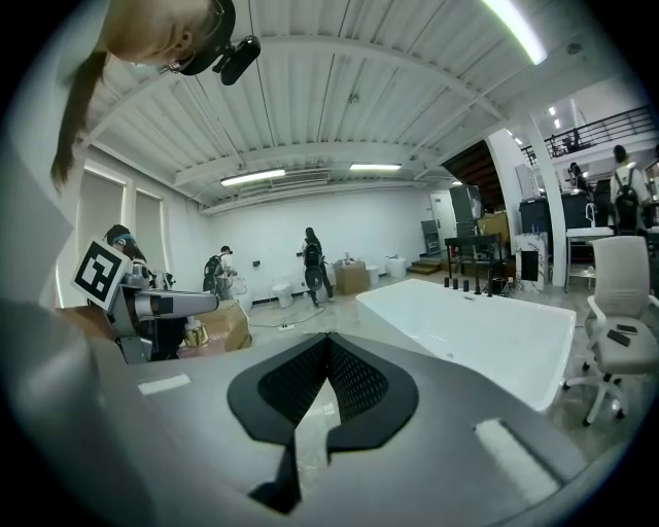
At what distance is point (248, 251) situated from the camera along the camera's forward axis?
11.918ft

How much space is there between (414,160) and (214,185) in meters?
4.225

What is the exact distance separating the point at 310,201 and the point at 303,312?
2724mm

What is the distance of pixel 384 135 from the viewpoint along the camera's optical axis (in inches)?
89.21

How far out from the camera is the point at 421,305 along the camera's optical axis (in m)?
1.394

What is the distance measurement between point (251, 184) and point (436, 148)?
14.191 ft

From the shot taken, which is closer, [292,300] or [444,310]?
[444,310]

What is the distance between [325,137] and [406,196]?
3267mm

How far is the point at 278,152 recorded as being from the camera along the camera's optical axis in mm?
2170

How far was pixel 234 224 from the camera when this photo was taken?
11.667 feet

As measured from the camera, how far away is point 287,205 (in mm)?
3783

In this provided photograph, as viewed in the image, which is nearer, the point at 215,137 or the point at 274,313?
the point at 215,137

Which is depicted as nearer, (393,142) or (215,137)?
(215,137)

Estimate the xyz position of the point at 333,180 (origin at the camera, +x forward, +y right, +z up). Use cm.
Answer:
(402.3, 10.4, 214.3)

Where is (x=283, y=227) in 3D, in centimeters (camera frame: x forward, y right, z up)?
(377.5, -114.5, 76.1)

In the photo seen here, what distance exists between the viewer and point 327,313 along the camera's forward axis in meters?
2.535

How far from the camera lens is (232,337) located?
1308 millimetres
